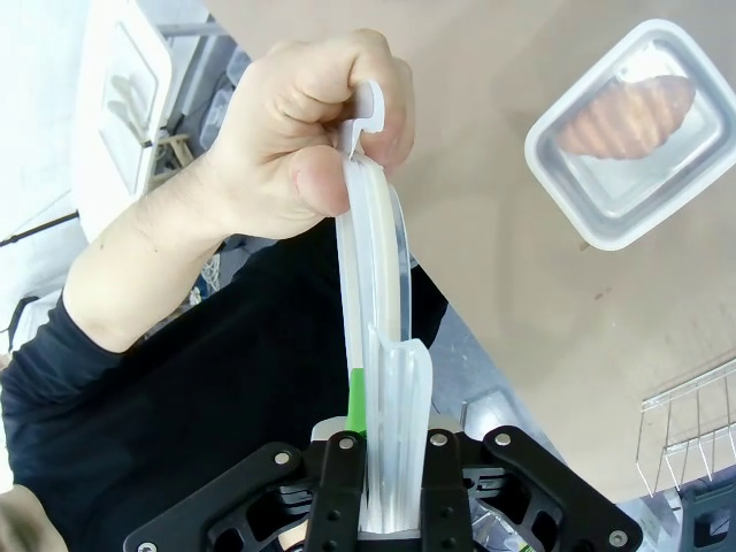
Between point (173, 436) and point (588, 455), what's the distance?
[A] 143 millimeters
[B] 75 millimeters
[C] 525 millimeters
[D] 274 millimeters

C

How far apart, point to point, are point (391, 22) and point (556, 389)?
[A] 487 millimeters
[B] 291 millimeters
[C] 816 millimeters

A

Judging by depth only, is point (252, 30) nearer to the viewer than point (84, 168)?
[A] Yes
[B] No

A

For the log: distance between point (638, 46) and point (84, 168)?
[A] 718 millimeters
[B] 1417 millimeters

B

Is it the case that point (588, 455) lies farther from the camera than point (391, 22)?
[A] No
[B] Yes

B

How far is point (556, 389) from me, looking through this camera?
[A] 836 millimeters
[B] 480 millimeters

B

